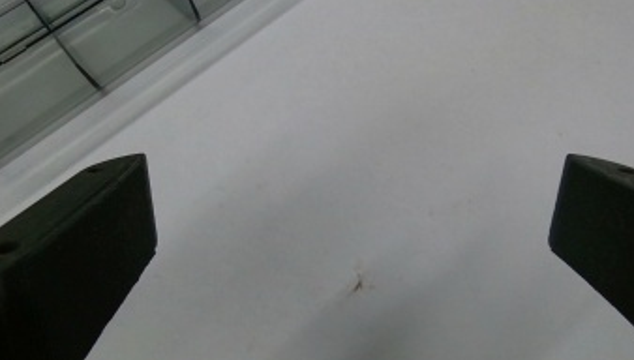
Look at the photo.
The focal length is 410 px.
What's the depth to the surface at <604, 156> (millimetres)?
Around 157 millimetres
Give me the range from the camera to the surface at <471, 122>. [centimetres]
Around 16.9 centimetres
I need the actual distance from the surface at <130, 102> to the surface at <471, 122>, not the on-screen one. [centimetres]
Around 15.8 centimetres
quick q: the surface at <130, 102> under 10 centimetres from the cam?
No
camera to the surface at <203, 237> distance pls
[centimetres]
Around 16.3 centimetres
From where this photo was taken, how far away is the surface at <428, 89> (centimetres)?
Around 17.9 centimetres
